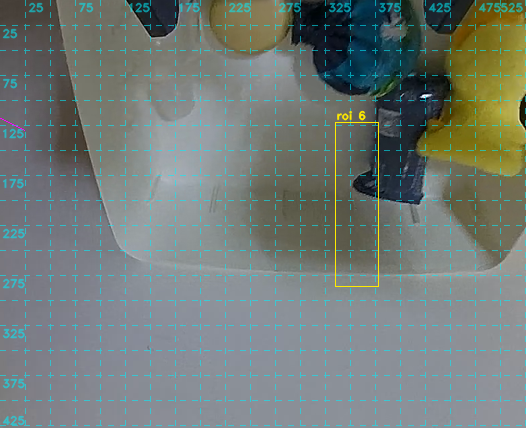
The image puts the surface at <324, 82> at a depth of 27.8 centimeters.
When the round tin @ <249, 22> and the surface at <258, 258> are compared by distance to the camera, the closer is the round tin @ <249, 22>.
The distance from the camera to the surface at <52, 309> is 27.3 centimeters.
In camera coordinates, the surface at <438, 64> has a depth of 26.2 centimeters.
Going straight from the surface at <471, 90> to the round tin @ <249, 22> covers 15.0 centimeters.
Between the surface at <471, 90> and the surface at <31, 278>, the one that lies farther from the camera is the surface at <31, 278>.
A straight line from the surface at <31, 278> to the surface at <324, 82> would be 26.7 centimeters long.
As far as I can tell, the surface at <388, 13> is 21.8 centimeters from the camera.
